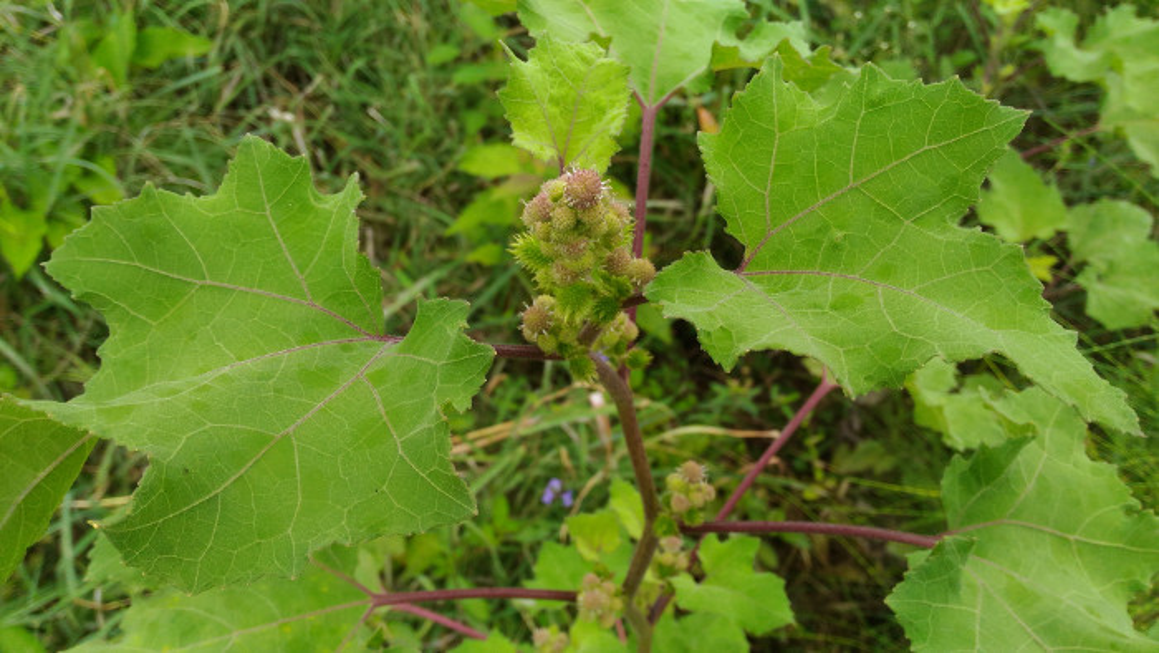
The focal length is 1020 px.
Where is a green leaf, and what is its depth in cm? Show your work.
Pixel: (871, 241)
Opposite edges: (702, 151), (1136, 420)
Apparent size = √((1136 − 702)² + (420 − 151)²) = 511 px
Physical size ≈ 13.2 cm
Depth = focal length × physical size ÷ apparent size = 1020 × 13.2 ÷ 511 = 26.3 cm
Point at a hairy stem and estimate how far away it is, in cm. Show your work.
Pixel: (646, 496)
Opposite edges: (596, 353), (649, 648)
Apparent size = √((649 − 596)² + (648 − 353)²) = 300 px
Physical size ≈ 10.1 cm
Depth = focal length × physical size ÷ apparent size = 1020 × 10.1 ÷ 300 = 34.3 cm
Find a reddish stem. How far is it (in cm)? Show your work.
Pixel: (817, 529)
Opposite edges: (684, 526), (939, 539)
Apparent size = √((939 − 684)² + (539 − 526)²) = 255 px
Physical size ≈ 8.6 cm
Depth = focal length × physical size ÷ apparent size = 1020 × 8.6 ÷ 255 = 34.4 cm
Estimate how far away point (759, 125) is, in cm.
27.5
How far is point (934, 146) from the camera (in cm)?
26.5
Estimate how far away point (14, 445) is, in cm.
27.5
